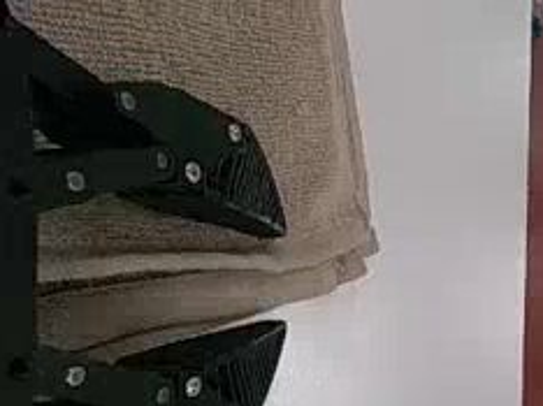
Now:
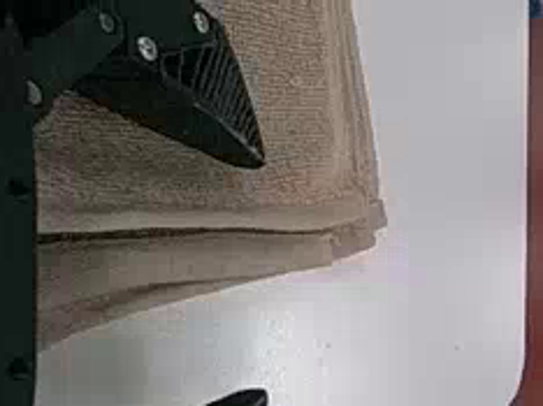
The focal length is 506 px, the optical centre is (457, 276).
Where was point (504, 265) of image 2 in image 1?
[503, 318]
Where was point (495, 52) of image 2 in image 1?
[497, 107]
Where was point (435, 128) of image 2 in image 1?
[436, 190]
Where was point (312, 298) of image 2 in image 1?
[309, 377]
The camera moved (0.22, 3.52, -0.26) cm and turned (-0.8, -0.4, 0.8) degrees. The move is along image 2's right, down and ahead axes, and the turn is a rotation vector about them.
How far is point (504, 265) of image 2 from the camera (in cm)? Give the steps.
Same point in image 1: (503, 318)
Lens distortion: small
Corrected for the turn = (503, 318) rotated by (0.8, 0.4, -0.8) degrees = (507, 310)
Parallax in y = 310 − 265 = 45 px
Pixels from centre = 310 − 276 = 34 px
Depth = (focal length × move down − pixels from centre × move ahead) ÷ parallax = (506 × 3.52 − 34 × (-0.26)) ÷ 45 = (1781.12 − (-8.84)) ÷ 45 = 1789.96 ÷ 45 = 39.8 cm
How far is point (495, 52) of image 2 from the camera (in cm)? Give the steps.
Same point in image 1: (497, 107)
Lens distortion: small
Corrected for the turn = (497, 107) rotated by (0.8, 0.4, -0.8) degrees = (498, 98)
Parallax in y = 98 − 52 = 46 px
Pixels from centre = 98 − 276 = -178 px
Depth = (focal length × move down − pixels from centre × move ahead) ÷ parallax = (506 × 3.52 − (-178) × (-0.26)) ÷ 46 = (1781.12 − 46.28) ÷ 46 = 1734.84 ÷ 46 = 37.7 cm
